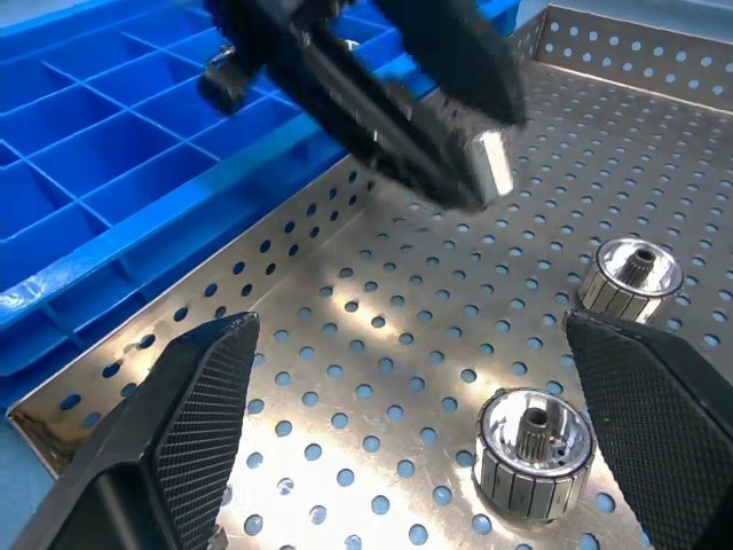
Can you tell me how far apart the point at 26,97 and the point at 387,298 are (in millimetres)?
269

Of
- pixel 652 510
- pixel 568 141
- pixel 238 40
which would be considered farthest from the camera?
pixel 568 141

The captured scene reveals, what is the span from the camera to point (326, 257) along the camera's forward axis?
0.238 m

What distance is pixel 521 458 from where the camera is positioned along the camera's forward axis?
0.144 meters

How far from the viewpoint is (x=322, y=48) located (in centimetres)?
13.3

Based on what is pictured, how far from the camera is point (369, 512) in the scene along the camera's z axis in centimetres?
15.9

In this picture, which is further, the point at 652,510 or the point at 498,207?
the point at 498,207

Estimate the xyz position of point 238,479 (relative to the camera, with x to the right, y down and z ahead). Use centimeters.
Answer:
(-4.5, 7.7, 16.7)

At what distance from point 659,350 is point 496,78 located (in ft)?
0.336

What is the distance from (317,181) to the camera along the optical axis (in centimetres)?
21.5

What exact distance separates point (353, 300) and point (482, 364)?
67 mm

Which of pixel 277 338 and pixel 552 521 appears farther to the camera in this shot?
pixel 277 338

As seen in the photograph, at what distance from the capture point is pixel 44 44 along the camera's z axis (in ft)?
0.941

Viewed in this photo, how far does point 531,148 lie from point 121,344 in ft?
0.894

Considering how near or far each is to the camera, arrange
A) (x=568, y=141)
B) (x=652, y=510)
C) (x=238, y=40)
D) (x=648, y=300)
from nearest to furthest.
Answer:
(x=652, y=510) < (x=238, y=40) < (x=648, y=300) < (x=568, y=141)

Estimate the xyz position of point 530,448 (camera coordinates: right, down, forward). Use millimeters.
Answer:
(56, 57, 145)

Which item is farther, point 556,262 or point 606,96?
point 606,96

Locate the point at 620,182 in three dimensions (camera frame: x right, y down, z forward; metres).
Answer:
(0.162, -0.056, 0.277)

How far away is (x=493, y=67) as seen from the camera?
0.140 meters

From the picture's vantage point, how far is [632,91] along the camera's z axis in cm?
35.1

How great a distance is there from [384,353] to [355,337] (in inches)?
0.61

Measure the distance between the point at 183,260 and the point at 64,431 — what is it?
2.96 inches

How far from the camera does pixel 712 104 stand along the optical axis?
0.331 meters
